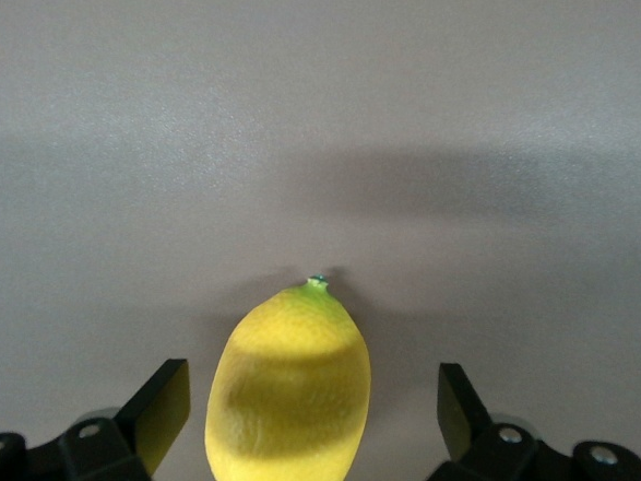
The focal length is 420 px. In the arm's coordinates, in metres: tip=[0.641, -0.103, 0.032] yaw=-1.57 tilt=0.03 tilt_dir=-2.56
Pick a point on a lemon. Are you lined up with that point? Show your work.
Lemon: pixel (288, 388)
Where the gripper would land: (314, 383)
Gap right in the picture ≈ -0.007 m
Gap up in the picture ≈ 0.009 m
Picture right, in the arm's axes = (cos(yaw), sin(yaw)) = (cos(-1.57), sin(-1.57)) = (0.001, -1.000)
Picture up, in the arm's axes = (-sin(yaw), cos(yaw)) = (1.000, 0.001)
Move = gap right × picture right + gap up × picture up = -0.007 × (0.001, -1.000) + 0.009 × (1.000, 0.001) = (0.009, 0.007) m
New position = tip + move = (0.641, -0.103) + (0.009, 0.007) = (0.650, -0.096) m
Distance to move = √(0.009² + 0.007²) = 0.011 m
Lined up (within 0.02 m)? 0.011 < 0.02, so yes
